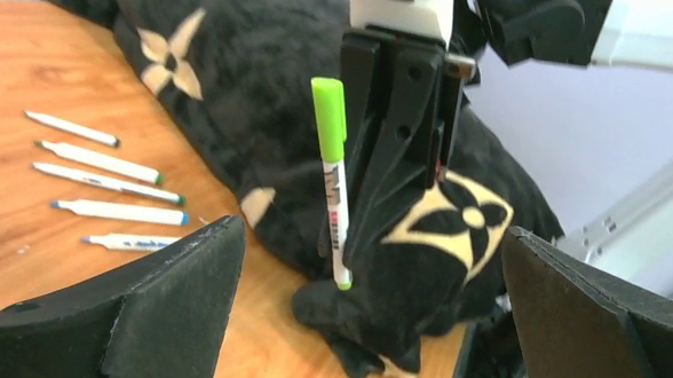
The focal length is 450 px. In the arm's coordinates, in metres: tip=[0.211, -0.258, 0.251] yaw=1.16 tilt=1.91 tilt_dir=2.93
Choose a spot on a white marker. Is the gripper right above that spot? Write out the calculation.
White marker: at (77, 154)
Spot straight below the gripper: below the picture
Gap right in the picture: about -0.200 m
Gap up in the picture: about 0.248 m
Picture right, in the arm's axes = (cos(yaw), sin(yaw)) = (cos(1.16), sin(1.16)) = (0.399, 0.917)
Picture up, in the arm's axes = (-sin(yaw), cos(yaw)) = (-0.917, 0.399)
Move = gap right * picture right + gap up * picture up = -0.200 * (0.399, 0.917) + 0.248 * (-0.917, 0.399) = (-0.307, -0.084) m
Goal = tip + move = (0.211, -0.258) + (-0.307, -0.084) = (-0.096, -0.342) m
Distance to move = sqrt((-0.307)^2 + (-0.084)^2) = 0.318 m
Lined up (within 0.02 m)? 0.318 >= 0.02, so no
